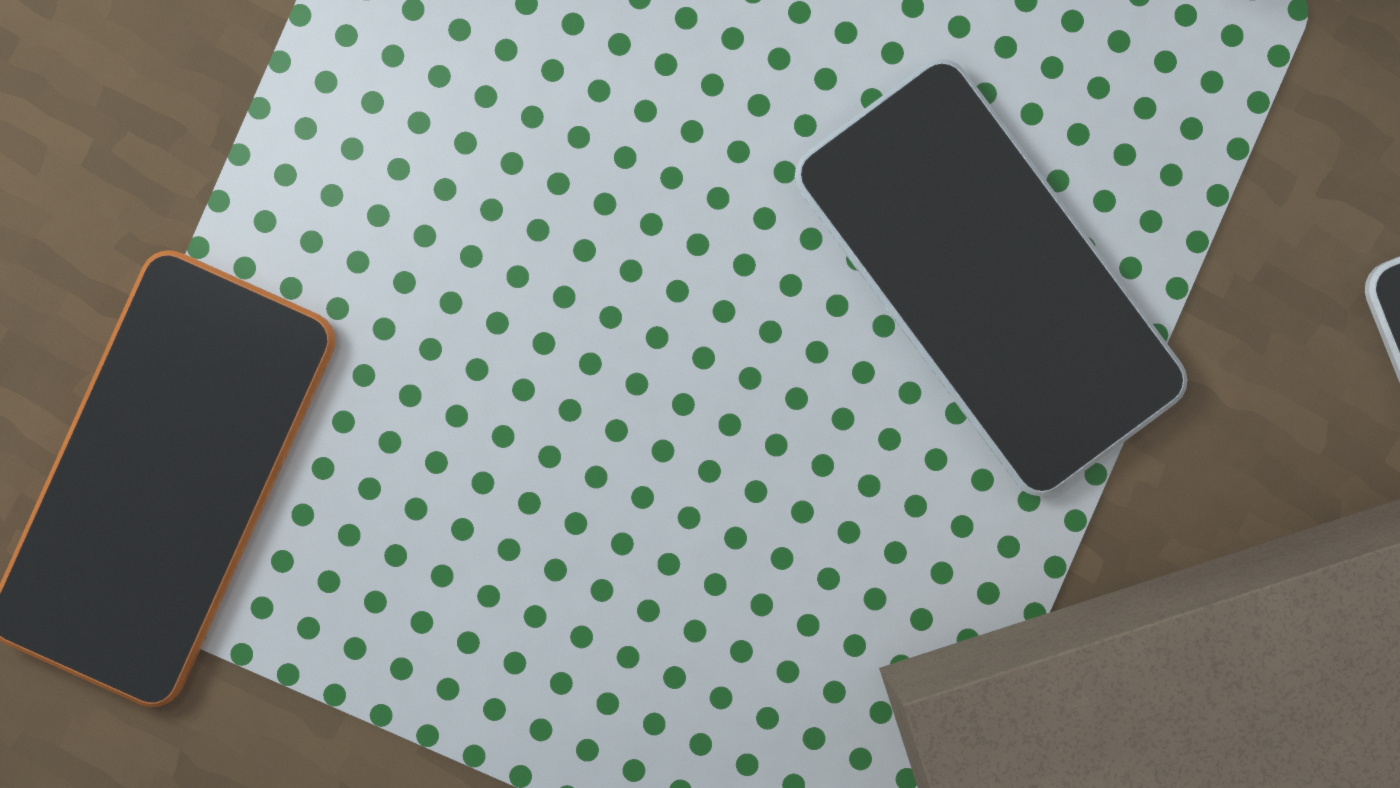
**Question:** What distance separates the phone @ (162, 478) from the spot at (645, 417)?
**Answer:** I get 178 millimeters.

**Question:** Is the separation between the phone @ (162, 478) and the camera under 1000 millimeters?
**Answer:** Yes.

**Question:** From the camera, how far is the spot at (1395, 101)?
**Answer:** Around 760 millimeters.

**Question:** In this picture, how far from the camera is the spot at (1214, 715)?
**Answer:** It's about 668 millimeters away.

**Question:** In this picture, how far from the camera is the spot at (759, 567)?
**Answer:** 759 millimeters, roughly.

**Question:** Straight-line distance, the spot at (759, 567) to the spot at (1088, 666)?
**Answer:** About 140 millimeters apart.

